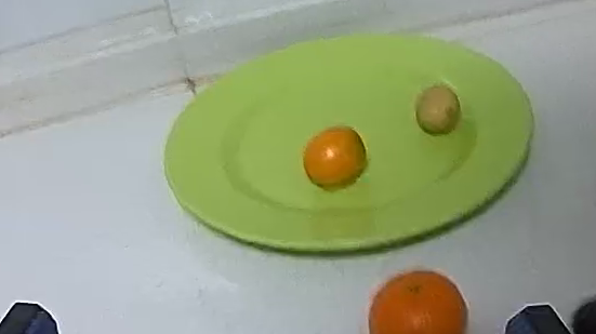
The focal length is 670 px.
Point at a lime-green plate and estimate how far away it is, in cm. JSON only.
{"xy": [232, 160], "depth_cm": 39.4}
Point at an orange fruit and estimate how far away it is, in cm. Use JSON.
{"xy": [418, 317], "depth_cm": 24.6}
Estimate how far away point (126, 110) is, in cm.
48.8
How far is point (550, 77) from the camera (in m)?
0.425
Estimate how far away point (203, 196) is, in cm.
35.5
